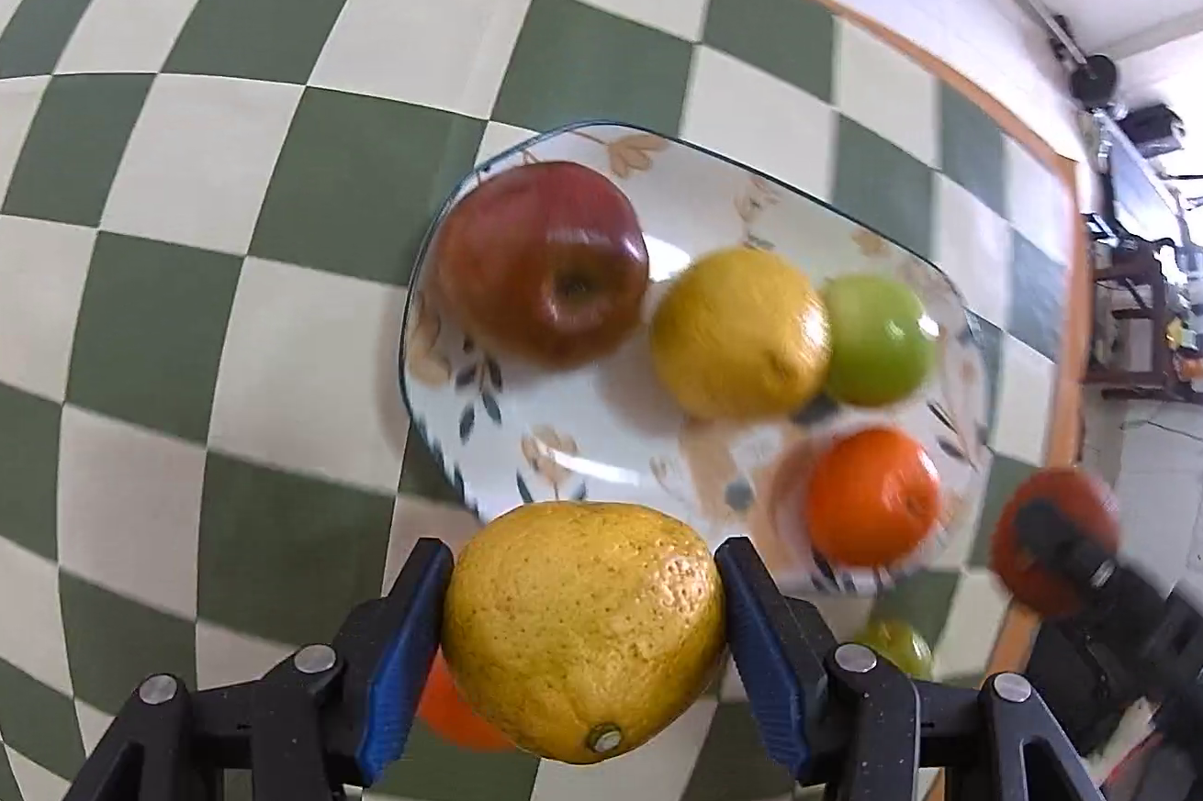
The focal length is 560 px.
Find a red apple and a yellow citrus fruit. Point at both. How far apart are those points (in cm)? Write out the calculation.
Red apple: at (541, 250), depth: about 14.2 cm
Yellow citrus fruit: at (582, 616), depth: about 8.5 cm
Difference across the image: about 7.4 cm
Depth difference = 14.2 - 8.5 = 5.7 cm
Distance = sqrt(difference across the image^2 + depth difference^2) = sqrt(7.4^2 + 5.7^2) = 9.3 cm
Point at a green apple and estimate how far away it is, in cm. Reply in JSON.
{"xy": [883, 334], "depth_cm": 18.5}
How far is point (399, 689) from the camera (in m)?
0.078
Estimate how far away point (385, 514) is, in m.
0.200
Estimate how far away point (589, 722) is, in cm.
7.8
